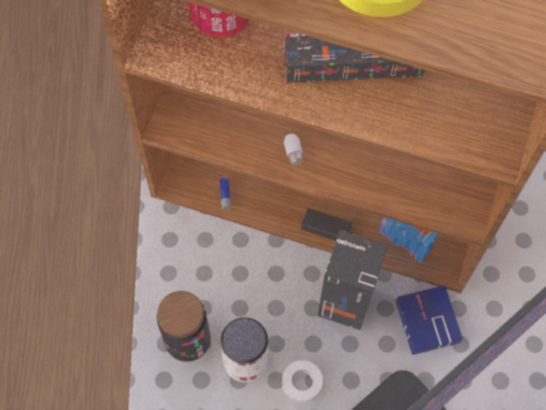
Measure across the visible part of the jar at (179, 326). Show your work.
Physical size ≈ 6.6 cm
Opposite edges: (161, 333), (206, 318)
Size in the image = √((206 - 161)² + (333 - 318)²) = 47 px
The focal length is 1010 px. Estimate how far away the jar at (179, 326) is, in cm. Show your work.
Distance from the camera = focal length · physical size / size in the image = 1010 · 6.6 / 47 = 141.8 cm
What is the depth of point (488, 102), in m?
1.22
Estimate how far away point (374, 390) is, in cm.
147.8
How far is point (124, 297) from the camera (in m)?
2.52
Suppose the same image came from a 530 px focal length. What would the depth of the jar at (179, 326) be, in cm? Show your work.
Distance from the camera = focal length · physical size / size in the image = 530 · 6.6 / 47 = 74.4 cm
